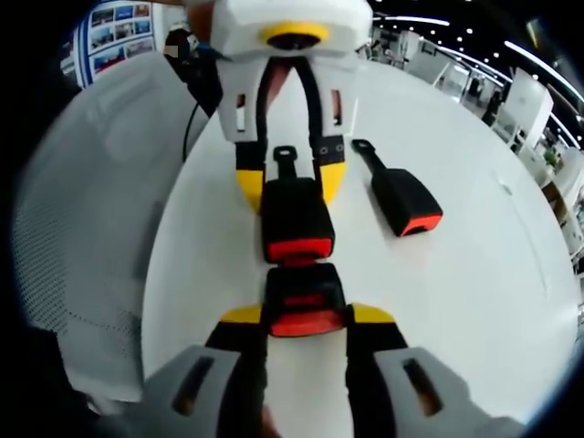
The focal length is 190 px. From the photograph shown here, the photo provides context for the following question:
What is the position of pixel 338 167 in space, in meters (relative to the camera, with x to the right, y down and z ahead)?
(0.031, -0.042, 0.142)

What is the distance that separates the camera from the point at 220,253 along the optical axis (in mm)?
148

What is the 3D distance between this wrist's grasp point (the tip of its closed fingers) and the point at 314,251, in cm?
4.2

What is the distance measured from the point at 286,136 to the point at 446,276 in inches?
10.06

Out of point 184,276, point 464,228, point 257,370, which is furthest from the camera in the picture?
point 464,228

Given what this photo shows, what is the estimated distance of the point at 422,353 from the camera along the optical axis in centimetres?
4.8

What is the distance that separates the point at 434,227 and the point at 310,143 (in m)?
0.138

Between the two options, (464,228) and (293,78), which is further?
(293,78)

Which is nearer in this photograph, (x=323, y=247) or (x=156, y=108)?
(x=323, y=247)

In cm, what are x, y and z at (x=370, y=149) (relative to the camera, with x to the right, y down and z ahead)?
(9.3, -9.4, 22.6)

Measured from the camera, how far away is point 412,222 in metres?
0.138

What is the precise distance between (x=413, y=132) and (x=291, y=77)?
1.382ft

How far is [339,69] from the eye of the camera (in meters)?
0.095

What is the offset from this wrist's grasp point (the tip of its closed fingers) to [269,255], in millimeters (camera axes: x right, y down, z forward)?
(-24, -39, 3)

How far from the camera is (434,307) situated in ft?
0.392

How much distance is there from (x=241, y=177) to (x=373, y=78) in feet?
2.469

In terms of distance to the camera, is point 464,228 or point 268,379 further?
point 464,228

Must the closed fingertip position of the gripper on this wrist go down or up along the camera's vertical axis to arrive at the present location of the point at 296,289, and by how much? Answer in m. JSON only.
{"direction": "up", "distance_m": 0.021}

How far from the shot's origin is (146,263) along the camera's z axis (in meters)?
0.158

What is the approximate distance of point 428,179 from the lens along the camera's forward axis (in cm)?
20.9

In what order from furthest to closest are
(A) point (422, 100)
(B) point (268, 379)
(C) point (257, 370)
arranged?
(A) point (422, 100) → (B) point (268, 379) → (C) point (257, 370)

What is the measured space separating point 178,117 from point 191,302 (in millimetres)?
287

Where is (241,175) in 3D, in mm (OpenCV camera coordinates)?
(-43, -35, 138)

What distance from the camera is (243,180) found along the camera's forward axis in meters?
0.141

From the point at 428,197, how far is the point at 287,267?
138mm

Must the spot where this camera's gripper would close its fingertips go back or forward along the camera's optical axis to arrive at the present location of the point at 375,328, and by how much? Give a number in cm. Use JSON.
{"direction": "back", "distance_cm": 5.1}

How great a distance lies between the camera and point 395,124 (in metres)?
0.298
